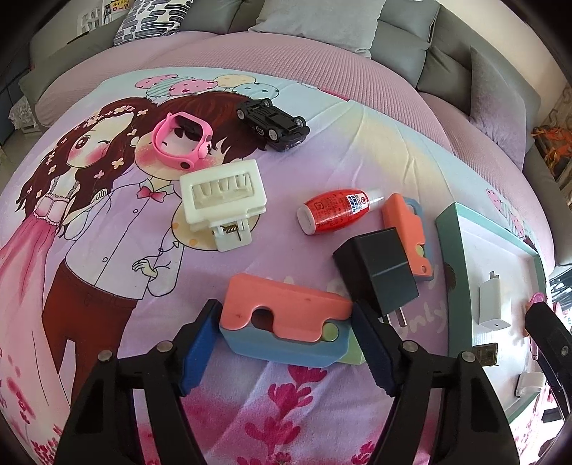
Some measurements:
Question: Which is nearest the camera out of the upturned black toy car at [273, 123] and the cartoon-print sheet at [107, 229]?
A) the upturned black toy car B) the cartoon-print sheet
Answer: B) the cartoon-print sheet

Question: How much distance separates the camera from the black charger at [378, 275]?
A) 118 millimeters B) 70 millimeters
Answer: A) 118 millimeters

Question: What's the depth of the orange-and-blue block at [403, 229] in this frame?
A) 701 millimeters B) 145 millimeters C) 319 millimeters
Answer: B) 145 millimeters

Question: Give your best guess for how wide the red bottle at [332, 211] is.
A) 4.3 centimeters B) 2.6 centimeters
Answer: B) 2.6 centimeters

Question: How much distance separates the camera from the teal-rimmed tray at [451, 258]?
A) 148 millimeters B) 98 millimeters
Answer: A) 148 millimeters

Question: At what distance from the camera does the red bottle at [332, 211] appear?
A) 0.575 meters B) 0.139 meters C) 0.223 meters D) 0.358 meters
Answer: B) 0.139 meters

